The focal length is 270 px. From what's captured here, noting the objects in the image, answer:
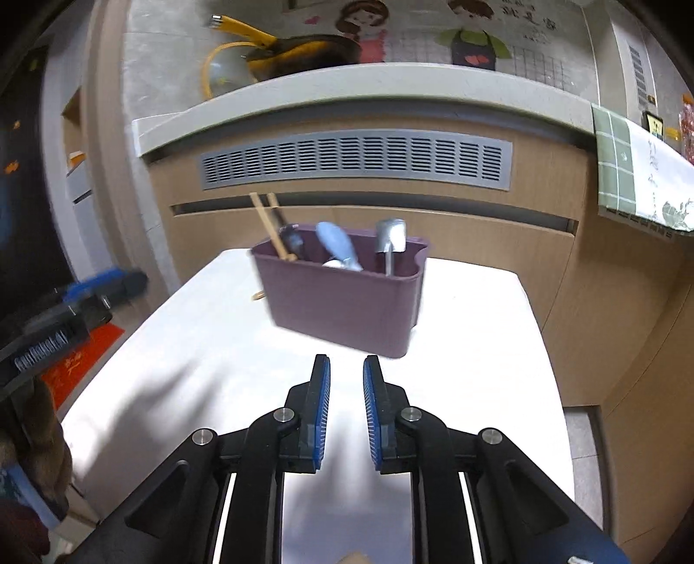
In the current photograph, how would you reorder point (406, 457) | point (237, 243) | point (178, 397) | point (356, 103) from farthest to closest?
point (237, 243)
point (356, 103)
point (178, 397)
point (406, 457)

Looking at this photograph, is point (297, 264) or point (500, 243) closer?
point (297, 264)

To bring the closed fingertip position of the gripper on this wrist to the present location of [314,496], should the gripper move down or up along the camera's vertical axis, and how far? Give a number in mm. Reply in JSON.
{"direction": "down", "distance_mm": 122}

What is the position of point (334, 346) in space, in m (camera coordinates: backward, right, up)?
(-0.305, -0.013, -0.061)

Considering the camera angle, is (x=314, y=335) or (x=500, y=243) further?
(x=500, y=243)

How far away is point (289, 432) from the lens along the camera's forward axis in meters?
0.074

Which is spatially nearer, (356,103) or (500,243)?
(356,103)

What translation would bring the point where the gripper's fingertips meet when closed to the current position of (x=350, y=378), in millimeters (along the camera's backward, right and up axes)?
(-135, 4, -50)

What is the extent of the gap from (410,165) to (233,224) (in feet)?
1.254

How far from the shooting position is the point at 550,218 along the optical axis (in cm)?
34.6

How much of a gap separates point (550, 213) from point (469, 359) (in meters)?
0.301

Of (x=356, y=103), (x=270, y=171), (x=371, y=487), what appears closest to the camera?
(x=371, y=487)

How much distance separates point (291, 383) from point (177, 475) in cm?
21.9

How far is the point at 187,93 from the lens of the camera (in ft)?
1.705

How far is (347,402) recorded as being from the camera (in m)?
0.241

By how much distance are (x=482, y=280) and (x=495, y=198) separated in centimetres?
13.6

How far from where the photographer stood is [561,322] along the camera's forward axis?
426 millimetres

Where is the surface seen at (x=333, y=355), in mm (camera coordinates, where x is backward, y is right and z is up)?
(-292, -14, -69)

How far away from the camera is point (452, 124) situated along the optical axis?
0.319m

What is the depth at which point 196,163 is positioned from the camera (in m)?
0.467

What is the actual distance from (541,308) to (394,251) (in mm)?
375

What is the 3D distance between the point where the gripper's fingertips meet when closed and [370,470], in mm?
120

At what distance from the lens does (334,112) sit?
35.6 cm

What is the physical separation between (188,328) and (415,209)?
1.332 feet

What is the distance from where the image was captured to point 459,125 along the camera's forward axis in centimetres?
31.7

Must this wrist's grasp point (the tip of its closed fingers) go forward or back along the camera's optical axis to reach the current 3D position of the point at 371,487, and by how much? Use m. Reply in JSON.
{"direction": "forward", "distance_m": 0.040}

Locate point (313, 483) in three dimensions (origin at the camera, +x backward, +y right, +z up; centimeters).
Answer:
(-17.4, -2.6, -15.2)
